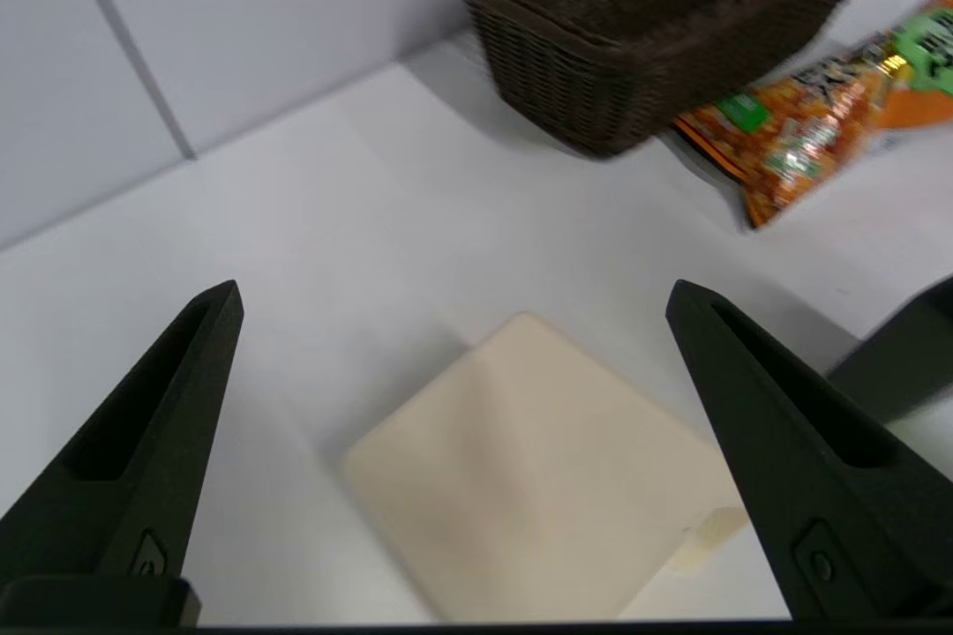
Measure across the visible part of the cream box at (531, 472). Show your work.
Real size ≈ 10.7 cm
Edges: (447, 367), (634, 600)
Size in pixels = sqrt((634 - 447)^2 + (600 - 367)^2) = 299 px
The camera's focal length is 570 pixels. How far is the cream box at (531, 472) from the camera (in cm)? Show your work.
Distance from the camera = focal length * real size / size in pixels = 570 * 10.7 / 299 = 20.4 cm
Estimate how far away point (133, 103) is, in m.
0.418
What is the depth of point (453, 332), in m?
0.355
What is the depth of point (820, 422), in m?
0.084
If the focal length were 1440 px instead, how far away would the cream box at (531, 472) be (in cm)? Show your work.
Distance from the camera = focal length * real size / size in pixels = 1440 * 10.7 / 299 = 51.5 cm
